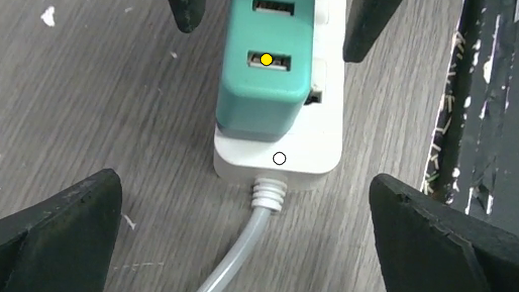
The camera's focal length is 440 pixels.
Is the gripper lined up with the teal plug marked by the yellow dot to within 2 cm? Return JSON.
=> {"answer": false}
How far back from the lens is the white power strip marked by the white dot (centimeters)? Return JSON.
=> {"answer_cm": 16.1}
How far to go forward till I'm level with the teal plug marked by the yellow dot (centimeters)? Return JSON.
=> {"answer_cm": 1.5}
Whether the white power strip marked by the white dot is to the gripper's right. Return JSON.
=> {"answer": true}
